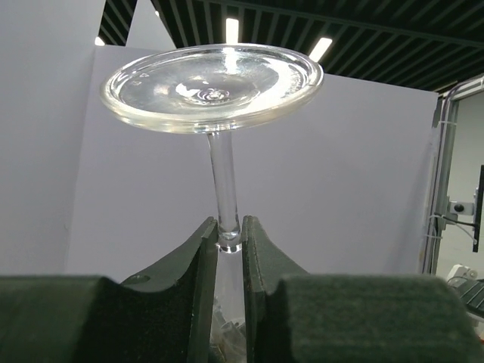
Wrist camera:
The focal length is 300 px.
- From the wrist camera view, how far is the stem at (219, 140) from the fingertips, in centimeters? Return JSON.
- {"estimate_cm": 5.0}
